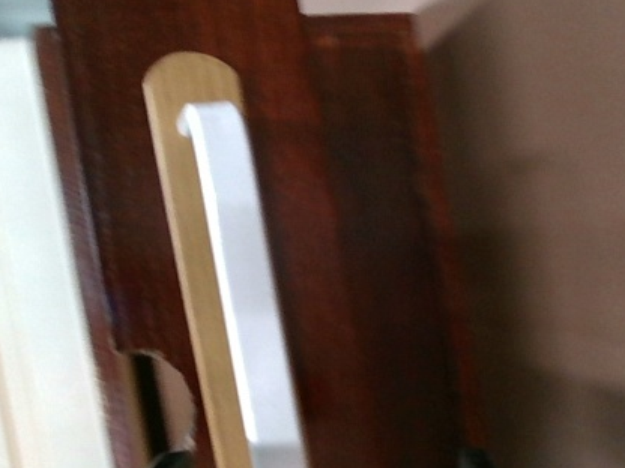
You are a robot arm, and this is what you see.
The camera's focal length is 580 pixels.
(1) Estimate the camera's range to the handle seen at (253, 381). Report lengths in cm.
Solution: The depth is 15.4 cm.
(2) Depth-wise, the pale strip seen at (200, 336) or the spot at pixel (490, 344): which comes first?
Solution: Should be the pale strip seen at (200, 336).
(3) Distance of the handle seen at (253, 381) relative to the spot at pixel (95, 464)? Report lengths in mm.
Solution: Estimated: 189 mm.
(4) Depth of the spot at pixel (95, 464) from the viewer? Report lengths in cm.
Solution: Roughly 29.9 cm from the viewpoint.
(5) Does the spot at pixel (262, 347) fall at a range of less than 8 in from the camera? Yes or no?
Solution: Yes
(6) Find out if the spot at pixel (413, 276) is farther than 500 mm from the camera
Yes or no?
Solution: No
